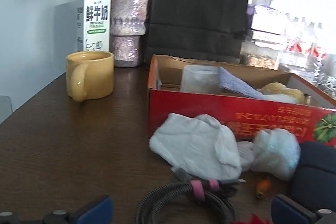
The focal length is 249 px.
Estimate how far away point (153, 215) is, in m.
0.20
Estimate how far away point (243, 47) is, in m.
0.65
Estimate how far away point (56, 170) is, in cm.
25.6
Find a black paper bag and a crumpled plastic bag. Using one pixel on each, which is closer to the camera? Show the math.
Black paper bag: pixel (199, 14), depth ≈ 60.2 cm
Crumpled plastic bag: pixel (276, 154), depth ≈ 26.8 cm
Depths: 26.8 < 60.2
Answer: crumpled plastic bag
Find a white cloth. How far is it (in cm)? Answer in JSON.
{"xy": [194, 143], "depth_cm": 29.4}
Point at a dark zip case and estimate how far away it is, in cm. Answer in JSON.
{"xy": [319, 176], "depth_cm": 25.3}
